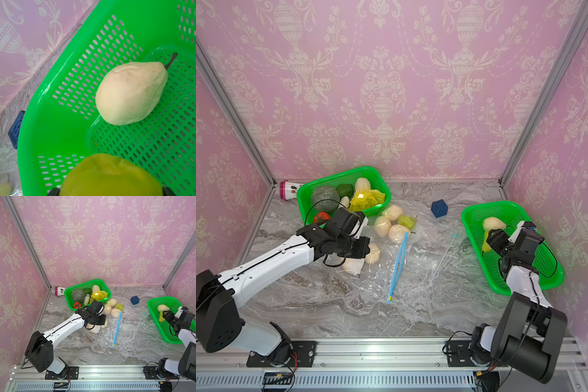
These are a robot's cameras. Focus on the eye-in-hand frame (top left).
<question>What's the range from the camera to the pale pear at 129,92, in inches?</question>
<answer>6.4 inches</answer>
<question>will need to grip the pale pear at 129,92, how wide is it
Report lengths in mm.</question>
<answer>83 millimeters</answer>
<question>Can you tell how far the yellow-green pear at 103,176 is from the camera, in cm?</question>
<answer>8.0 centimeters</answer>
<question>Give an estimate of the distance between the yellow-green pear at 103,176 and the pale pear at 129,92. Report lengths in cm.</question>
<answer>9.9 centimeters</answer>
